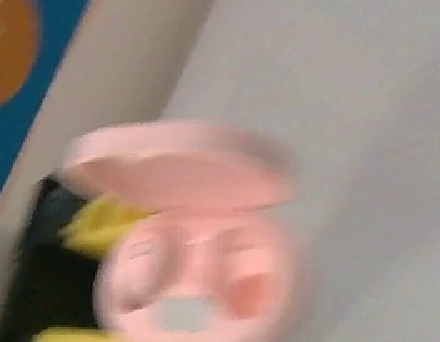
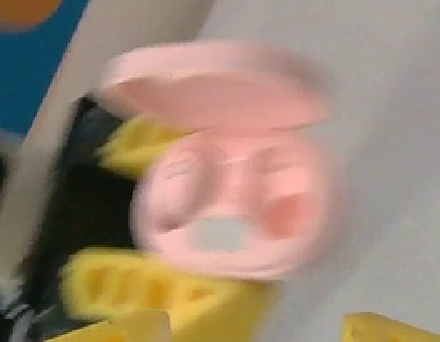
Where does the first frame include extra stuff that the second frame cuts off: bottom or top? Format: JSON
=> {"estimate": "top"}
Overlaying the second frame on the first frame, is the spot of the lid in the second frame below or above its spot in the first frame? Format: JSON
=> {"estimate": "above"}
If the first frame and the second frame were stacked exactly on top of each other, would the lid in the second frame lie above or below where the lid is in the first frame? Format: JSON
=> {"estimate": "above"}
